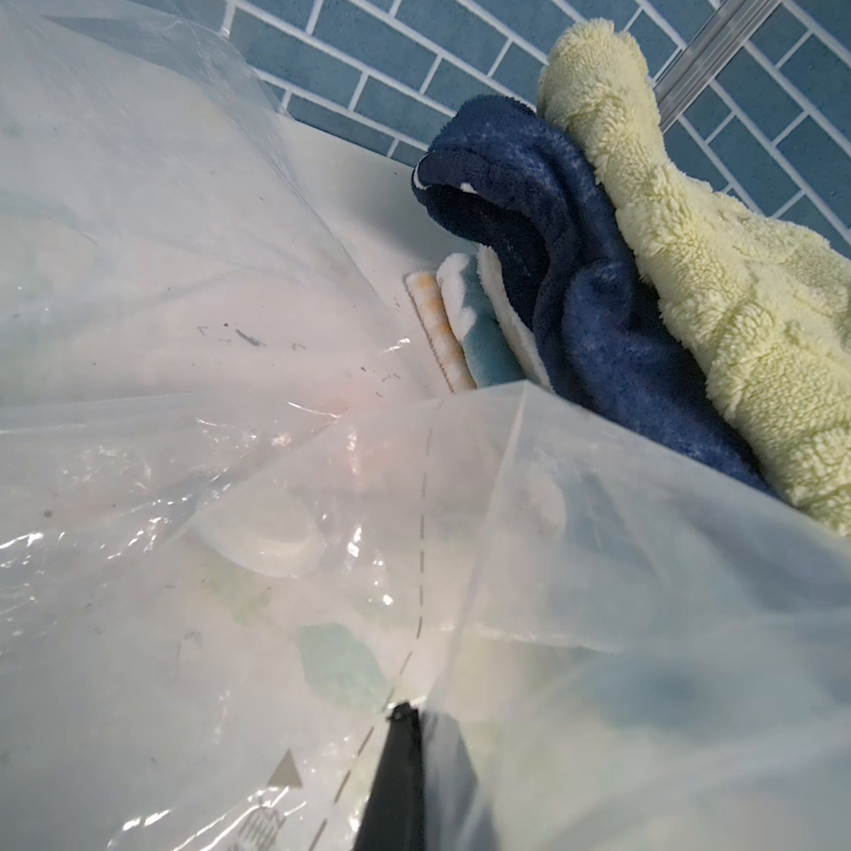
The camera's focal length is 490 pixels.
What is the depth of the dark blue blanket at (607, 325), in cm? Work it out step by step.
Physical span ≈ 22.5 cm
Opposite edges: (457, 114), (706, 464)
Span in pixels = √((706 − 457)² + (464 − 114)²) = 430 px
Depth = focal length × physical span / span in pixels = 490 × 22.5 / 430 = 25.6 cm
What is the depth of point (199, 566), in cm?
20.7
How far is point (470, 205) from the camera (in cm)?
31.5
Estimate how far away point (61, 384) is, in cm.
21.2
